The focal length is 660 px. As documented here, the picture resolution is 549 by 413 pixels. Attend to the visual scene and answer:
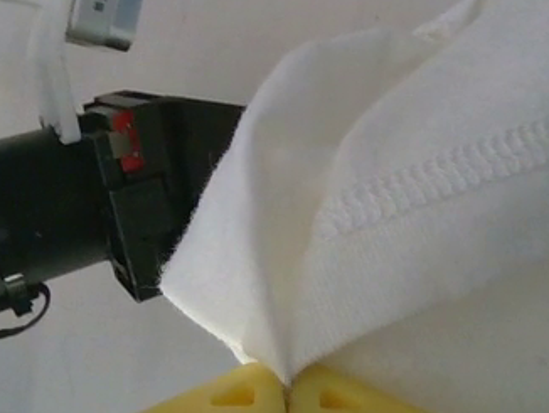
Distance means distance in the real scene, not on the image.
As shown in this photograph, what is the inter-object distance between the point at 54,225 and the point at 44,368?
279mm

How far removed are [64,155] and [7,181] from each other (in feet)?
0.069

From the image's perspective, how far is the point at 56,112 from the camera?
0.237 m

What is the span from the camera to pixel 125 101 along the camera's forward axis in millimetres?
238

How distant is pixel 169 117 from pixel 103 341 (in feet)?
0.808

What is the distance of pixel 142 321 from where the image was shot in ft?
1.343

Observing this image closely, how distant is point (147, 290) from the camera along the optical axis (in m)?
0.231

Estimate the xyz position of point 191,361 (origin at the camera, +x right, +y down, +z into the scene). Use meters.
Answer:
(-0.047, 0.087, 0.379)

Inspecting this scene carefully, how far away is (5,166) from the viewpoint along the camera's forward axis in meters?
0.229

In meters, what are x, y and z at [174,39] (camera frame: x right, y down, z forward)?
(-0.062, -0.104, 0.407)

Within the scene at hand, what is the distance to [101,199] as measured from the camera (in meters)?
0.233

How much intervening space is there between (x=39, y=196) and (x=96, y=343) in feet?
0.754

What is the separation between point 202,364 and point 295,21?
19.4 centimetres

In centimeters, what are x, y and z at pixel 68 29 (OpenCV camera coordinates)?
(-7.1, -6.1, 22.4)

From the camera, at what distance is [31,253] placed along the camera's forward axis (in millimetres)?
232

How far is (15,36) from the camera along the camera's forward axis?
53.7 cm

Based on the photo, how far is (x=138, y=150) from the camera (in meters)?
0.223

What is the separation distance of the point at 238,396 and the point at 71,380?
0.403 metres
